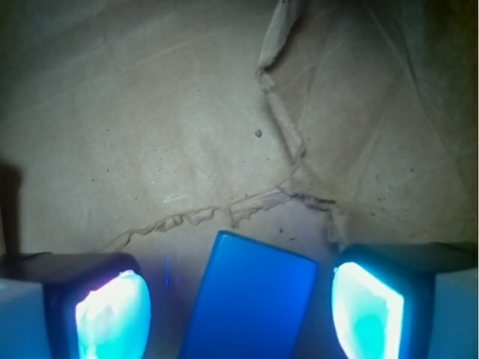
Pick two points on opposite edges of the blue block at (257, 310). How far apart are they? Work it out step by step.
Actual size ≈ 2.9 cm
Edges: (199, 293), (301, 324)
Size in the image = √((301 − 199)² + (324 − 293)²) = 107 px
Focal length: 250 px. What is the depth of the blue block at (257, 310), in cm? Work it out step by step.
Depth = focal length × actual size ÷ size in the image = 250 × 2.9 ÷ 107 = 6.8 cm
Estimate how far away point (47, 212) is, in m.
0.09
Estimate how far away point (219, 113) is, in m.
0.09
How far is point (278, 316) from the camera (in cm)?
6.5
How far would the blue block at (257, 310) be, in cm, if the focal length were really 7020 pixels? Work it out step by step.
Depth = focal length × actual size ÷ size in the image = 7020 × 2.9 ÷ 107 = 190.3 cm
